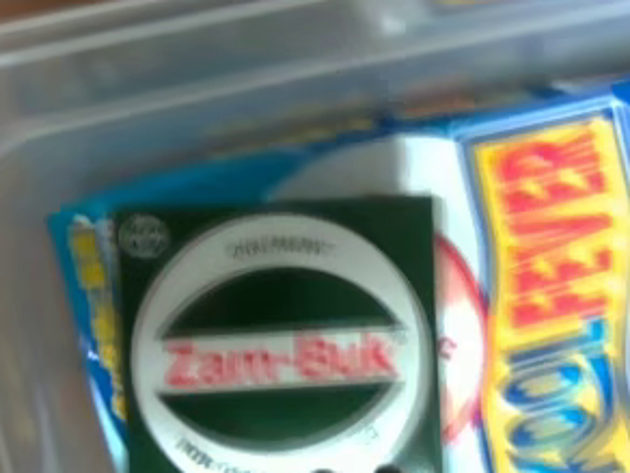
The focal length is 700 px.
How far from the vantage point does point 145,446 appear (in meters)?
0.133

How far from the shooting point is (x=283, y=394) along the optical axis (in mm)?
132

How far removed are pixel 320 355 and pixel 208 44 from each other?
9.6 cm

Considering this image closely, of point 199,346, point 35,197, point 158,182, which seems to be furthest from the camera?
point 35,197

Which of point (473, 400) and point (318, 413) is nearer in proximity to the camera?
point (318, 413)

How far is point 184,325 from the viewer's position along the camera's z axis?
0.432 feet

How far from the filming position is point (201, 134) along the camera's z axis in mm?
187

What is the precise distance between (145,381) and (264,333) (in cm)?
2.4

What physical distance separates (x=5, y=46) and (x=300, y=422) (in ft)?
0.407

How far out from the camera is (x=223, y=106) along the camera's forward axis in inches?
7.39

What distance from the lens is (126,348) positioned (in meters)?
0.132

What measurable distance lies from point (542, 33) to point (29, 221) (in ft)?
0.483

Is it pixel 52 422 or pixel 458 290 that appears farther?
pixel 52 422

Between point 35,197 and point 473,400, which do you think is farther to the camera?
point 35,197

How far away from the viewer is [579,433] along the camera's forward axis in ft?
0.528

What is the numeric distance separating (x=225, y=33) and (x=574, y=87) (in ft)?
0.296

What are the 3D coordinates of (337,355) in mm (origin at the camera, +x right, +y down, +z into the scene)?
(4, 23, 133)

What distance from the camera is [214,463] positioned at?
13.1 cm

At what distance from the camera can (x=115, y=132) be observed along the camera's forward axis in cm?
18.4

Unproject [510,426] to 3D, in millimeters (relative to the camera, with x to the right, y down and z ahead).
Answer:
(45, 44, 160)

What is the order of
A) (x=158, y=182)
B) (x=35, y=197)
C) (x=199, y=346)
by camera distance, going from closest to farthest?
(x=199, y=346)
(x=158, y=182)
(x=35, y=197)

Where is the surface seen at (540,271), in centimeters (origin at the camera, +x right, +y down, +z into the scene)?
(5.3, 0.8, 16.1)
